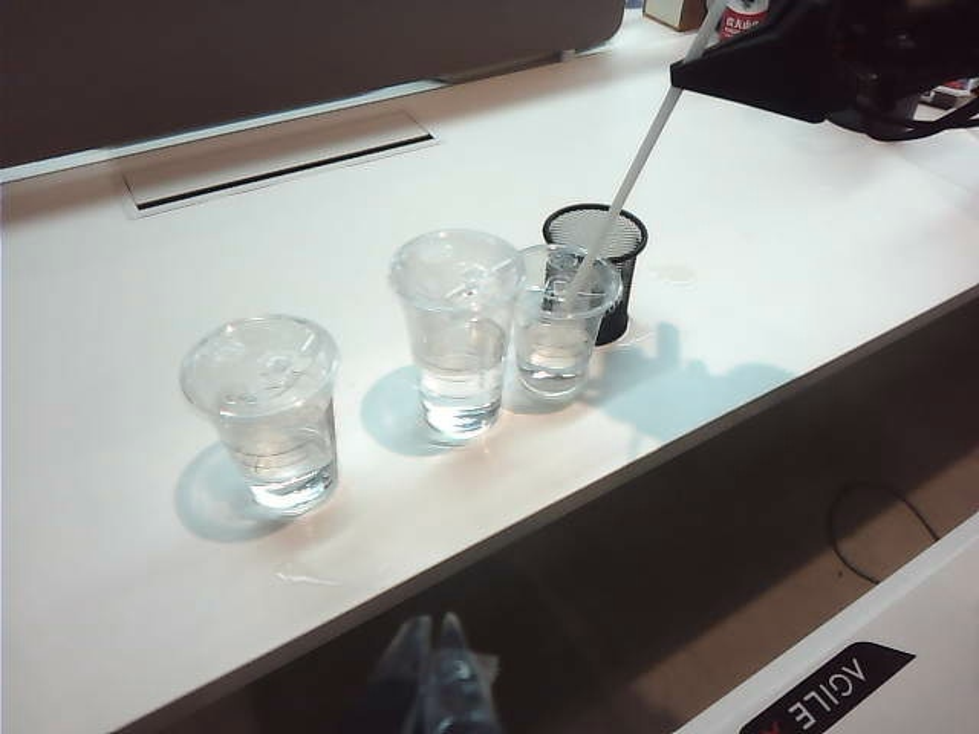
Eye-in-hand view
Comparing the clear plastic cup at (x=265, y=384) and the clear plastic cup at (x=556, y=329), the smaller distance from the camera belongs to the clear plastic cup at (x=265, y=384).
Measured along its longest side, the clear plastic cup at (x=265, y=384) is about 14 cm.
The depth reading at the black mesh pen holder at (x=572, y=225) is 63 cm.
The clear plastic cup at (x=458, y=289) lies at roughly 47 cm from the camera.
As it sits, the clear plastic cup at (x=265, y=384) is 13 cm tall.
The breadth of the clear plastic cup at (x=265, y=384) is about 9 cm.
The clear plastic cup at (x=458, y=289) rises 15 cm from the table.
